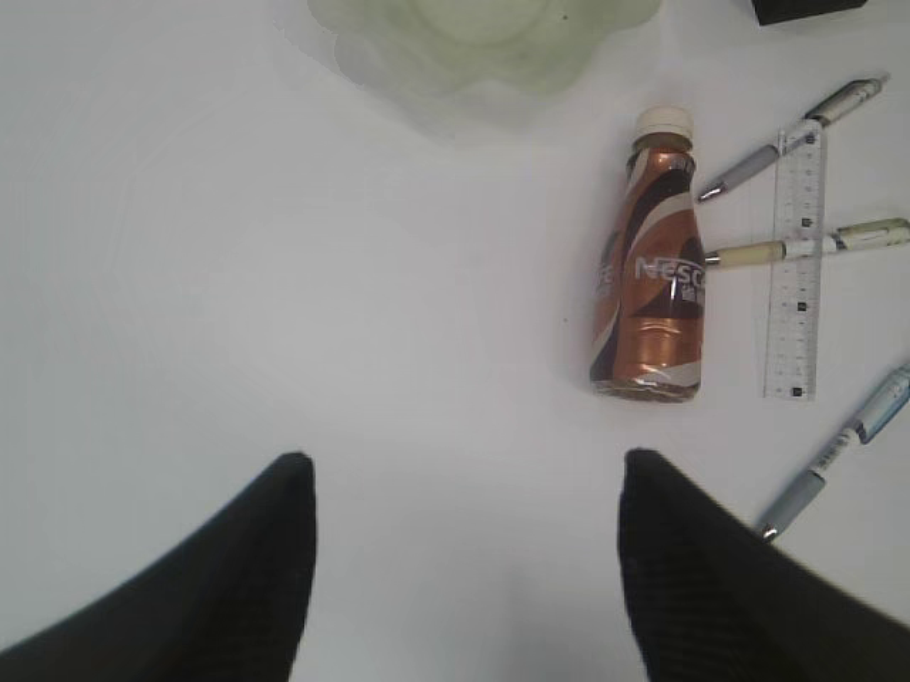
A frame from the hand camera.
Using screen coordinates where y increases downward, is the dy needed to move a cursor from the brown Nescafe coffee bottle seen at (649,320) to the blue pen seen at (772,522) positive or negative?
positive

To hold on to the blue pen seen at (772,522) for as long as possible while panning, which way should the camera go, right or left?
right

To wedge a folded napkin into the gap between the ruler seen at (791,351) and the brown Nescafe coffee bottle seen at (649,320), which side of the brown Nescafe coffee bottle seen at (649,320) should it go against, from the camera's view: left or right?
right

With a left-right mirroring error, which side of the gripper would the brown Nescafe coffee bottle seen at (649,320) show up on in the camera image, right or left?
left

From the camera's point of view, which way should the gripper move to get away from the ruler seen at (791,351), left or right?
left

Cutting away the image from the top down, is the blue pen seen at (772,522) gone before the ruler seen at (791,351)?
no

